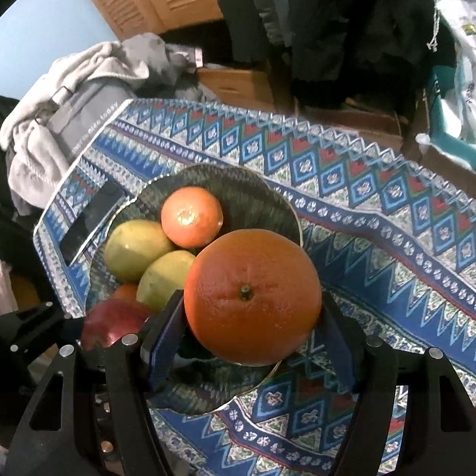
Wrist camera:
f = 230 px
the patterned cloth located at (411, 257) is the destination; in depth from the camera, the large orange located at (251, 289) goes farther
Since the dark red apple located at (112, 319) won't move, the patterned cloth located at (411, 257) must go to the left in the image to meet it.
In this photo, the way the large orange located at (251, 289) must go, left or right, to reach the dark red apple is left.
